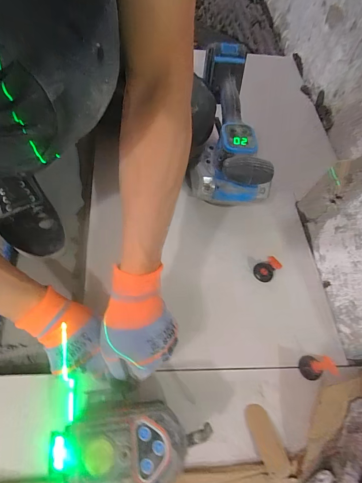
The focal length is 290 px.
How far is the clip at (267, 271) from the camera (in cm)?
47.6
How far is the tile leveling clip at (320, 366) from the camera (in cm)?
39.8
